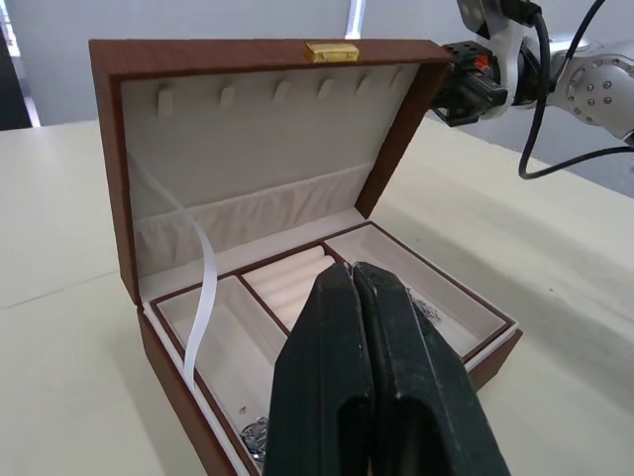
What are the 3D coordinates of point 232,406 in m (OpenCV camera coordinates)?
(-0.049, 0.100, 0.232)

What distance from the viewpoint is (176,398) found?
0.793ft

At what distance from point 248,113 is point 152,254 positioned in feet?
0.389

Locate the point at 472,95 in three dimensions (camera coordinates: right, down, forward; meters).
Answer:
(0.127, -0.115, 0.315)

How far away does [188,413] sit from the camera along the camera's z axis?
0.226m

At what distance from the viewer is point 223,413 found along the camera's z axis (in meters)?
0.213

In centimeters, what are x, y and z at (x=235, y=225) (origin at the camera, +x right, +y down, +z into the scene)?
(-6.3, -0.9, 30.9)

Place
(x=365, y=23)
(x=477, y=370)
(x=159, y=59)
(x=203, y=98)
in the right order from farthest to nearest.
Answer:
(x=365, y=23), (x=477, y=370), (x=203, y=98), (x=159, y=59)

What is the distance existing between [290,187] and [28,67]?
0.624m

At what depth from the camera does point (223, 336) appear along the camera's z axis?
0.270 metres

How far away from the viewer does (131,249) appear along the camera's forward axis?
0.233 m

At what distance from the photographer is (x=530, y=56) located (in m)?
0.323

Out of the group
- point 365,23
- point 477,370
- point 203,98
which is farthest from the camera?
point 365,23

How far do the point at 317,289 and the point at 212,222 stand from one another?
228 mm

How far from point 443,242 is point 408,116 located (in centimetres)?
19.3

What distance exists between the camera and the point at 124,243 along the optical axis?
23.2 cm

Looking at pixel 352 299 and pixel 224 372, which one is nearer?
pixel 352 299

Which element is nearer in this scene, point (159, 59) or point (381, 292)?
point (381, 292)

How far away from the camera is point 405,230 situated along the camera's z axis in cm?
46.8

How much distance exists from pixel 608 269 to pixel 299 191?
0.418 metres

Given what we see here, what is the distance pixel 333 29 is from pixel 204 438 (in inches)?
40.85

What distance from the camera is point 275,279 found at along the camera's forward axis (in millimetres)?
299

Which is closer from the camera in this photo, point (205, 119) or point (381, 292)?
point (381, 292)
